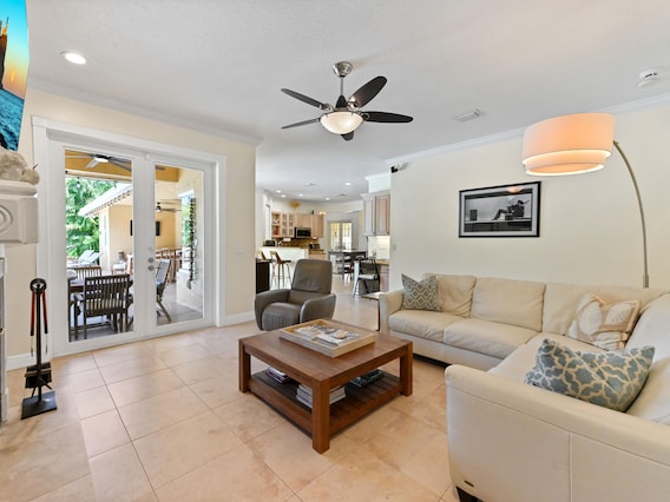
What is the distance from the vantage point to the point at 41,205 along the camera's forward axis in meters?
2.81

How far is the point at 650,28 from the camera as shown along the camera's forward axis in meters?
2.28

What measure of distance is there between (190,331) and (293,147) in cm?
317

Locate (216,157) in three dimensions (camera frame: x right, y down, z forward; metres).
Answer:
(-1.61, -1.27, 4.08)

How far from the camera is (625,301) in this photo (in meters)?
2.43

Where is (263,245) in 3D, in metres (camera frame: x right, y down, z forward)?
(-2.36, -0.17, 9.95)

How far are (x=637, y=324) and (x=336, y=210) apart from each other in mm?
10530

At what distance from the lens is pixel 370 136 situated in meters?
4.44

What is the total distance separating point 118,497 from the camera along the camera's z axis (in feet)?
4.79

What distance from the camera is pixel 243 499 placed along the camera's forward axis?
149cm

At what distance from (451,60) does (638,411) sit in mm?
2609

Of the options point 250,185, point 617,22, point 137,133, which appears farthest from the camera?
point 250,185

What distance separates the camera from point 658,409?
1141 mm

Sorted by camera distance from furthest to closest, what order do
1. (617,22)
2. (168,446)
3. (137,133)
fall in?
(137,133) → (617,22) → (168,446)

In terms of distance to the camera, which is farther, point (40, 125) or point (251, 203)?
point (251, 203)

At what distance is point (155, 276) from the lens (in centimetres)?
372

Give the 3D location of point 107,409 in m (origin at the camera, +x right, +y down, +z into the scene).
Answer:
(-1.67, 1.16, 2.18)

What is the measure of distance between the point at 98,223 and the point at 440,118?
14.1ft

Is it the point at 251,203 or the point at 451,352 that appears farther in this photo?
the point at 251,203

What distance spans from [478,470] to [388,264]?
5.04 m

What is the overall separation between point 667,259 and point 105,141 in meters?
6.12

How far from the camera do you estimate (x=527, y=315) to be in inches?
116
